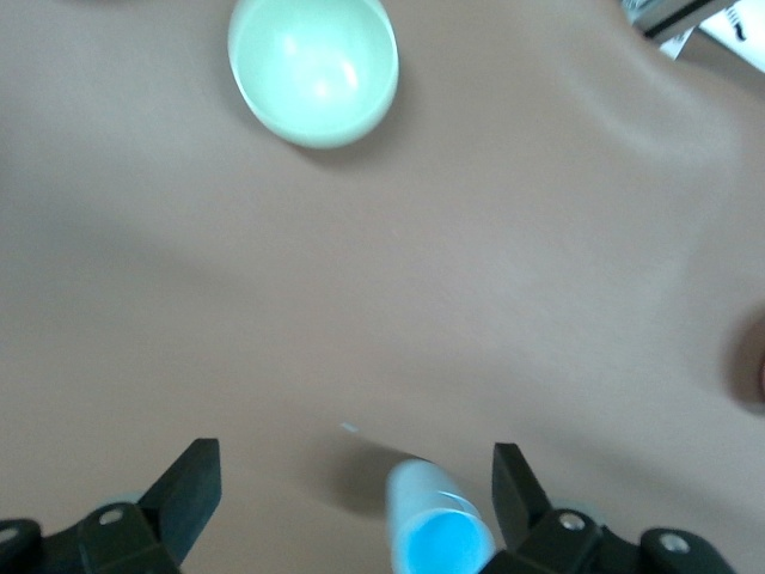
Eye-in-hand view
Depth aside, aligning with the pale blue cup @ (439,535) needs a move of 5.6 cm to the right and 16.7 cm down.
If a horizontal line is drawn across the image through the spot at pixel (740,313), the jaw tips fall below it.
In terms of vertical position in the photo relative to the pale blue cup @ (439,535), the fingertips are further up.
